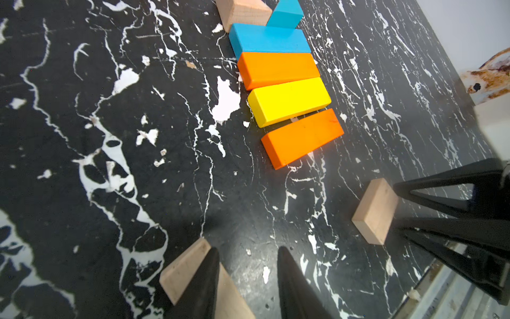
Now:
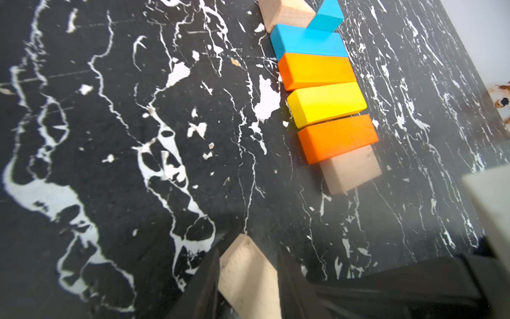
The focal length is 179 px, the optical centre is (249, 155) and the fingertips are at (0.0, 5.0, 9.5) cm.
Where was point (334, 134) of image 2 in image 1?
[296, 132]
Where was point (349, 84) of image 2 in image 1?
[312, 80]
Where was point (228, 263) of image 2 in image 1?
[177, 273]
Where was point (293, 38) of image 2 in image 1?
[252, 37]
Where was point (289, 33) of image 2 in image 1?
[246, 32]
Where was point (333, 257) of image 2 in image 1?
[298, 255]
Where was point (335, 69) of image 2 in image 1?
[296, 65]
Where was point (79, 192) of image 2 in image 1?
[9, 212]
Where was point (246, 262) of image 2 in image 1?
[197, 267]
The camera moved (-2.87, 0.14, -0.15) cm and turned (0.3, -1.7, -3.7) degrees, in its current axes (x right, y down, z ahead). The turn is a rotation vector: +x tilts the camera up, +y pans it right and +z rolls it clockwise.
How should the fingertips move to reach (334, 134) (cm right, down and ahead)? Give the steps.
Same point in image 1: (296, 132)
Lens distortion: small
Corrected for the turn = (296, 132) rotated by (-0.3, 1.7, 3.7) degrees = (303, 136)
Shift in x = 303 - 334 = -31 px
Pixels from centre = 303 - 249 = 54 px
Depth = (focal length · move right - pixels from centre · move ahead) / shift = (179 · (-2.87) - 54 · (-0.15)) / (-31) = (-513.73 - (-8.1)) / (-31) = -505.63 / (-31) = 16.3 cm
Right of the camera = (x - centre x) · depth / focal length = (334 - 249) · 16.3 / 179 = 7.7 cm
Down from the camera = (y - centre y) · depth / focal length = (134 - 155) · 16.3 / 179 = -1.9 cm
From the fingertips = (right, down, depth) - fingertips = (7.7, -1.9, 16.3) - (0.0, 5.0, 9.5) = (7.7, -6.9, 6.8) cm
If I closed now, would that point be between the fingertips? no
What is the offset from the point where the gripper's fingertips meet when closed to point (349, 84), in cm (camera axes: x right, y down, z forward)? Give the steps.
Same point in image 1: (312, 80)
Lens distortion: small
Corrected for the turn = (312, 80) rotated by (-0.3, 1.7, 3.7) degrees = (323, 85)
Shift in x = 323 - 349 = -26 px
Pixels from centre = 323 - 249 = 74 px
Depth = (focal length · move right - pixels from centre · move ahead) / shift = (179 · (-2.87) - 74 · (-0.15)) / (-26) = (-513.73 - (-11.1)) / (-26) = -502.63 / (-26) = 19.3 cm
Right of the camera ≈ 10.8 cm
Down from the camera ≈ -7.1 cm
From the fingertips = (right, down, depth) - fingertips = (10.8, -7.1, 19.3) - (0.0, 5.0, 9.5) = (10.8, -12.1, 9.8) cm
If I closed now, would that point be between the fingertips? no
